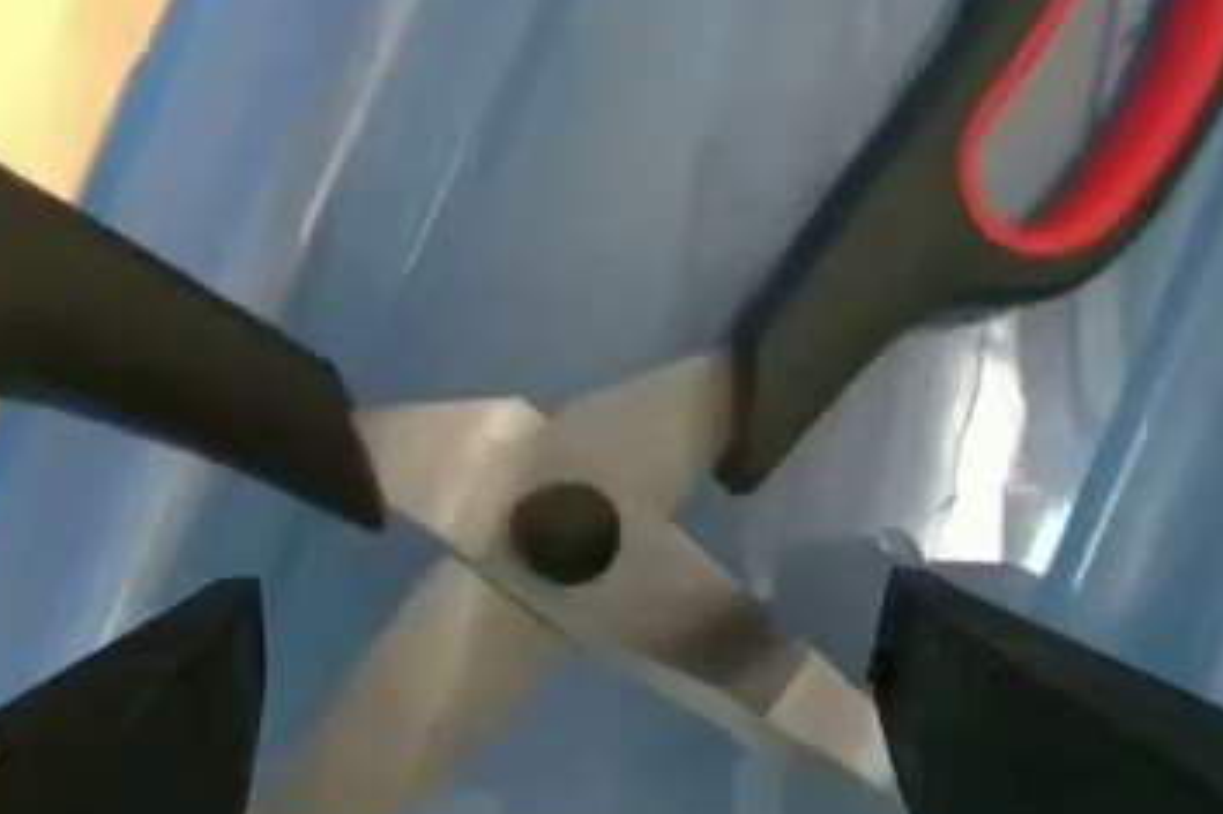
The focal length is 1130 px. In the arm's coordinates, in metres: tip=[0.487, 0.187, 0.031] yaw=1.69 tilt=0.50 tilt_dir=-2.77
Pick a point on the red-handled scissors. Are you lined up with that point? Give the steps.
Red-handled scissors: pixel (556, 528)
Going straight down, the gripper lands at: (577, 622)
Error right in the image ≈ -0.001 m
Error up in the image ≈ 0.008 m
Image right, in the arm's axes = (cos(yaw), sin(yaw)) = (cos(1.69), sin(1.69)) = (-0.119, 0.993)
Image up, in the arm's axes = (-sin(yaw), cos(yaw)) = (-0.993, -0.119)
Move = error right · image right + error up · image up = -0.001 · (-0.119, 0.993) + 0.008 · (-0.993, -0.119) = (-0.008, -0.002) m
Target = tip + move = (0.487, 0.187) + (-0.008, -0.002) = (0.479, 0.185) m
Distance to move = √((-0.008)² + (-0.002)²) = 0.008 m
Lined up (within 0.02 m)? 0.008 < 0.02, so yes
